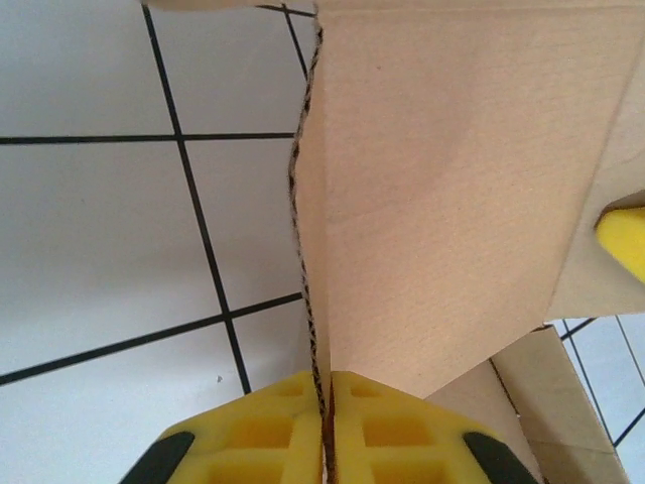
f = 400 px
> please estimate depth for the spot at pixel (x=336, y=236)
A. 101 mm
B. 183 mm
A.
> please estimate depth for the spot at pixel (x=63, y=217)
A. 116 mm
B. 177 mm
B.
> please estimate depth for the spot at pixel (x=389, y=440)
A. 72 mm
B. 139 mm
A.
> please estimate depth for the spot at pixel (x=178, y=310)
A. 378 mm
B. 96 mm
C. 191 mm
C.
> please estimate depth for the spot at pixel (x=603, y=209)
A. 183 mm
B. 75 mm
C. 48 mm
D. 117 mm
A.
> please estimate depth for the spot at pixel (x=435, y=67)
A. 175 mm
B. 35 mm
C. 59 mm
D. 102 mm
D.
